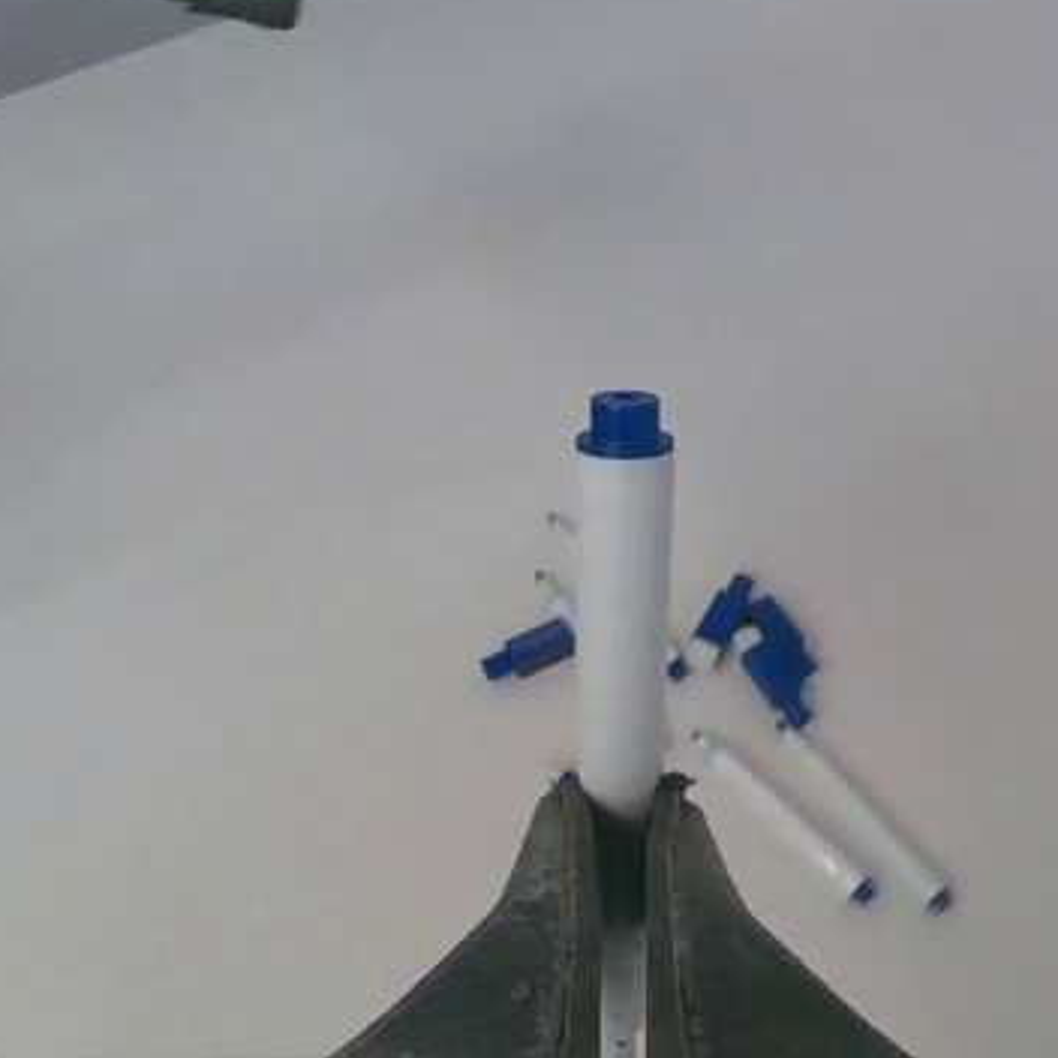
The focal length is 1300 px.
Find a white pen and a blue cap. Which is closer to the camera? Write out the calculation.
White pen: pixel (722, 764), depth ≈ 46.0 cm
Blue cap: pixel (626, 437), depth ≈ 12.6 cm
Depths: 12.6 < 46.0
Closer: blue cap
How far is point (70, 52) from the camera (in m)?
0.682
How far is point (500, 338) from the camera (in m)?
0.556
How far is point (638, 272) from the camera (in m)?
0.578
